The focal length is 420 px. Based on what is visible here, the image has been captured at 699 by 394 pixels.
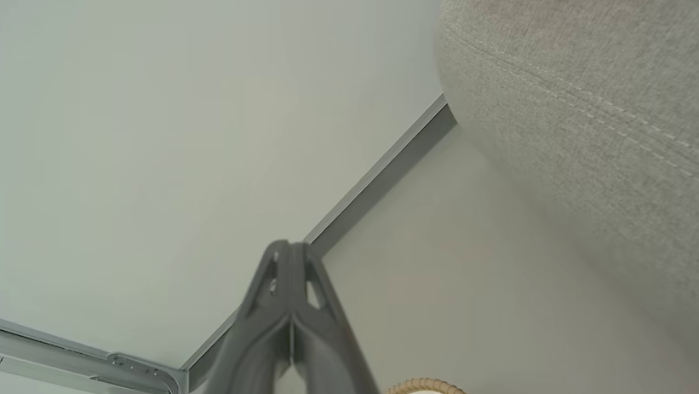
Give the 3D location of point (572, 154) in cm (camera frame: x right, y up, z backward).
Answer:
(11.5, 2.2, -23.9)

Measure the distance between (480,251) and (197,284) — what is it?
50.4cm

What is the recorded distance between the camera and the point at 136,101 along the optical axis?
55.6cm

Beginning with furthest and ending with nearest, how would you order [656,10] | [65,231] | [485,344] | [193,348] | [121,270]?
[193,348] → [121,270] → [65,231] → [485,344] → [656,10]

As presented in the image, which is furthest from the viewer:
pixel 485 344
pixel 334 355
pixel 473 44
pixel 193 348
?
pixel 193 348

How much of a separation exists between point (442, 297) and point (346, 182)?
0.827ft

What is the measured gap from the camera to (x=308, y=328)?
76mm

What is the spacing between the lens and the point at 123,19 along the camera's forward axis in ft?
1.644

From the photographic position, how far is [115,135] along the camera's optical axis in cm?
57.0

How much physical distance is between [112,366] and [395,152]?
2.367 ft

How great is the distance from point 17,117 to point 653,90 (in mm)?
665

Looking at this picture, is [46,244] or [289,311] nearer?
[289,311]

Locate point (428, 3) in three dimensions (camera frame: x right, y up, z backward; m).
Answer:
(0.109, 0.272, -0.626)

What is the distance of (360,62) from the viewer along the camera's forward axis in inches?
25.16

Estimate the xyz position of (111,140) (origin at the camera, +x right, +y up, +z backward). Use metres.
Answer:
(-0.350, 0.086, -0.572)

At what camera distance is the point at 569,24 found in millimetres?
236

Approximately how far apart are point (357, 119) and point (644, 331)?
0.446 meters

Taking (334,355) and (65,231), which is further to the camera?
(65,231)

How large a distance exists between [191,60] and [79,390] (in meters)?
0.602

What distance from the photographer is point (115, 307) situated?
0.730 meters

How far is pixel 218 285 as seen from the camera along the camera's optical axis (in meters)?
0.783

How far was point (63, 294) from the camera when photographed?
0.678m

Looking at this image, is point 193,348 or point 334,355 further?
point 193,348
